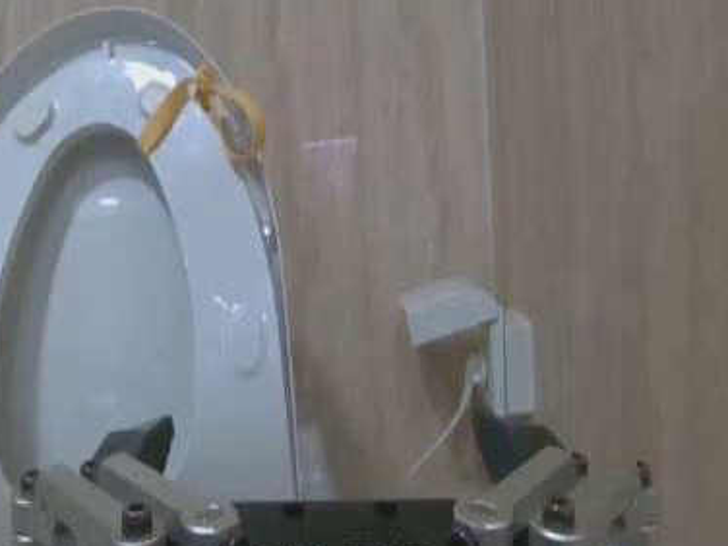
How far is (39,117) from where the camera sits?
23.39 inches

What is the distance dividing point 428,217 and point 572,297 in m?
0.29

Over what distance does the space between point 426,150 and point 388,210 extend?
8.7 cm

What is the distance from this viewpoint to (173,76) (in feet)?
2.00

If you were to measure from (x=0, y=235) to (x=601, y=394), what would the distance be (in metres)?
0.59

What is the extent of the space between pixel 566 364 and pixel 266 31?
52.8 cm

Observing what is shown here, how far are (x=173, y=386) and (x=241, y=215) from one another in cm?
14.9

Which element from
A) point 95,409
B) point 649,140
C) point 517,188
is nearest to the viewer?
point 649,140

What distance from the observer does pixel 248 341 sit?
1.836ft

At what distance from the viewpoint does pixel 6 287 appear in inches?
22.74

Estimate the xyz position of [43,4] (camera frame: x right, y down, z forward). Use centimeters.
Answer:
(-46.5, -29.3, 85.8)

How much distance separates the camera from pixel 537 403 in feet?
2.64

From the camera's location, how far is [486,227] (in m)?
0.95

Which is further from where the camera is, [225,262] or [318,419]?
[318,419]

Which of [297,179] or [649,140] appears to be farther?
[297,179]

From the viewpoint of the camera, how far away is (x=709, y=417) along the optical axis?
0.47 m

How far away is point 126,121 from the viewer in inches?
23.52

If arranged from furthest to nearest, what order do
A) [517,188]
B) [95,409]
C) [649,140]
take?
[517,188], [95,409], [649,140]

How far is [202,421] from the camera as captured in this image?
21.67 inches

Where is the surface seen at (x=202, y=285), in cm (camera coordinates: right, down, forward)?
(-15.0, 0.8, 57.2)

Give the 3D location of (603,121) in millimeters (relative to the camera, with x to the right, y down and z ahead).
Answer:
(219, -107, 599)

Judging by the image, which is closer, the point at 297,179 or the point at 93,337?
the point at 93,337

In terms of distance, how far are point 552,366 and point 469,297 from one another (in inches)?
4.85
